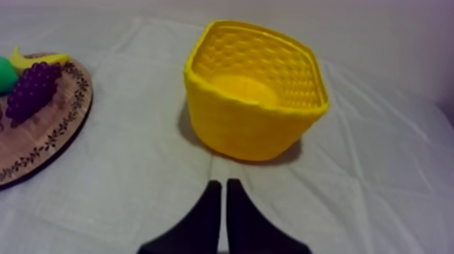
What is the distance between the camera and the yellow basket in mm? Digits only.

475

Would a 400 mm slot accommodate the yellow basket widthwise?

Yes.

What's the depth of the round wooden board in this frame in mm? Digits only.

277

